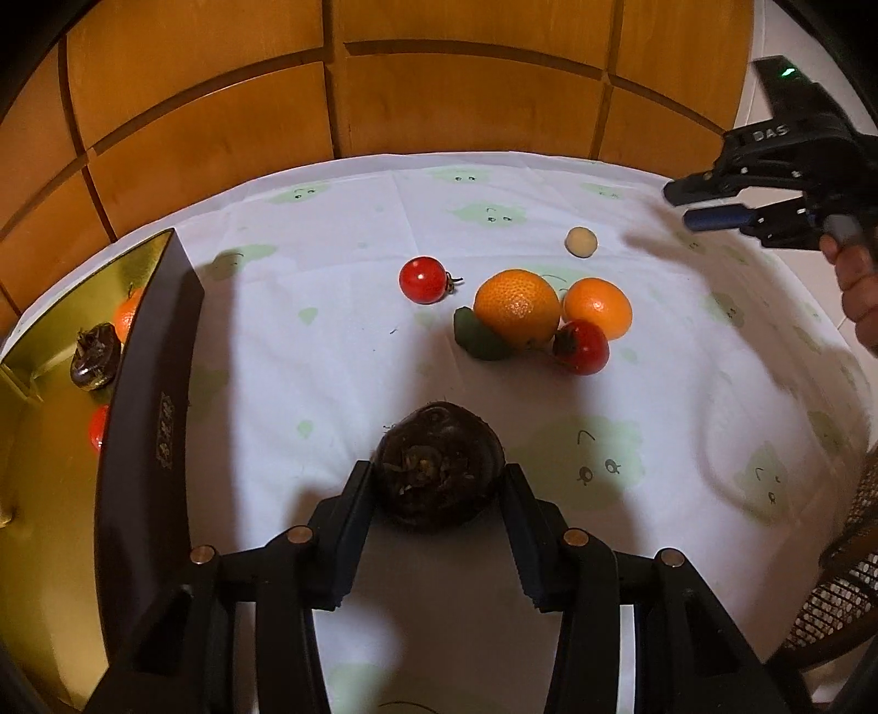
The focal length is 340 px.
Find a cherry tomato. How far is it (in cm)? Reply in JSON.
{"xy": [423, 279], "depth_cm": 17.1}
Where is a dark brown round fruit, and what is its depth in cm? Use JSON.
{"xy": [439, 456], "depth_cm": 10.3}
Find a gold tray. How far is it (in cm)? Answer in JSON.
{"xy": [148, 385], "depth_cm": 10.1}
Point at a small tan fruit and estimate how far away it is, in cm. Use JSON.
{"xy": [582, 242], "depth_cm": 22.1}
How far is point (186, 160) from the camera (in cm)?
27.2
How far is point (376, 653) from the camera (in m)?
0.085
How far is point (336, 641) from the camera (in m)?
0.086
